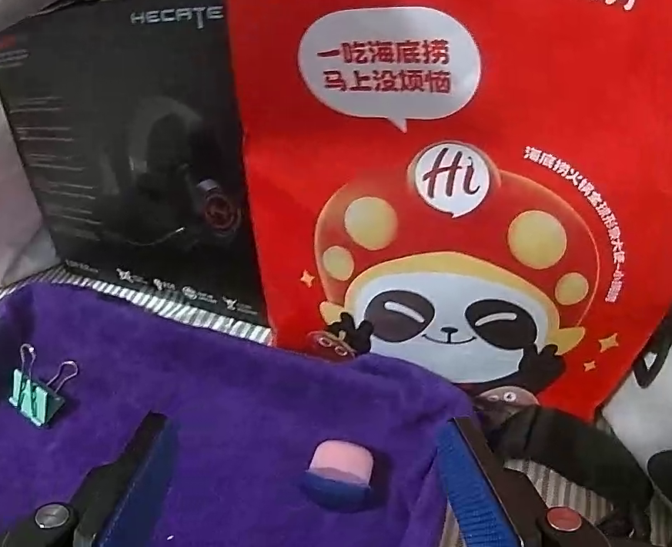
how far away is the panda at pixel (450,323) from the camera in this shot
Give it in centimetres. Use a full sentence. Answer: In this image, the depth of the panda at pixel (450,323) is roughly 24.5 centimetres.
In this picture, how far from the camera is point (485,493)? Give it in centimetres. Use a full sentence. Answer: Relative to the camera, point (485,493) sits at a depth of 8.3 centimetres.
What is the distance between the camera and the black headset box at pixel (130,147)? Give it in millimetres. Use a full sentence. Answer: Relative to the camera, the black headset box at pixel (130,147) sits at a depth of 264 millimetres.
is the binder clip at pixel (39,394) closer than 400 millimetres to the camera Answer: yes
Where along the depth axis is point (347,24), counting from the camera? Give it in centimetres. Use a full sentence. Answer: Measured from the camera, point (347,24) is 16.8 centimetres away.
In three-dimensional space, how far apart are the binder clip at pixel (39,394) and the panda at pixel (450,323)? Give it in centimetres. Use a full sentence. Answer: The distance from the binder clip at pixel (39,394) to the panda at pixel (450,323) is 26.4 centimetres.
